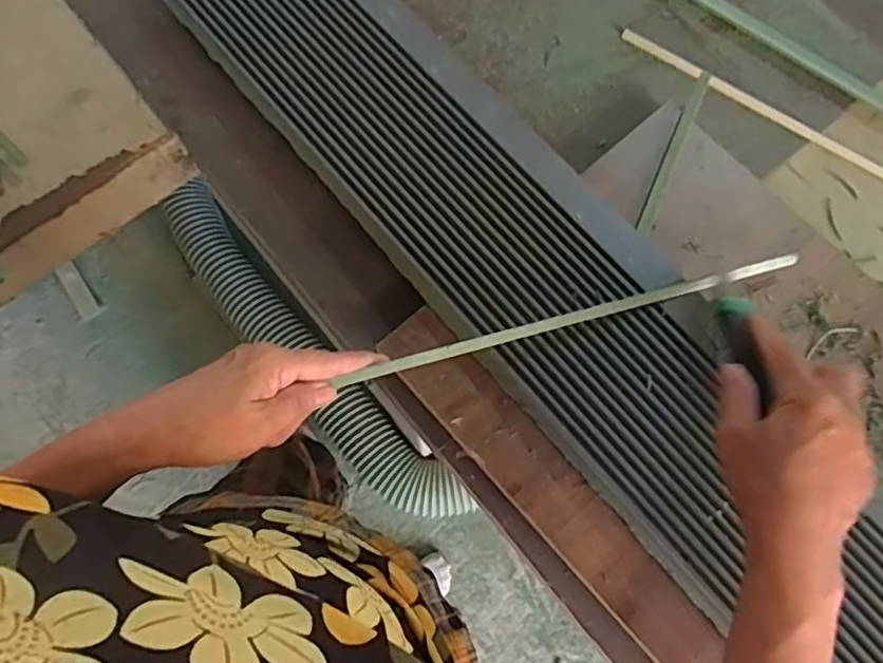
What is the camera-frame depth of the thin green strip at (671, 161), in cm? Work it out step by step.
Opposite edges: (705, 72), (640, 232)
Physical size parallel to the image plane ≈ 13.8 cm
Size in the image = √((705 − 640)² + (232 − 72)²) = 173 px
Focal length ≈ 660 px
Depth = focal length × physical size / size in the image = 660 × 13.8 / 173 = 52.6 cm
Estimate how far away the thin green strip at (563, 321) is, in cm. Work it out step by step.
Opposite edges: (330, 383), (799, 256)
Physical size parallel to the image plane ≈ 33.1 cm
Size in the image = √((799 − 330)² + (383 − 256)²) = 486 px
Depth = focal length × physical size / size in the image = 660 × 33.1 / 486 = 45.0 cm
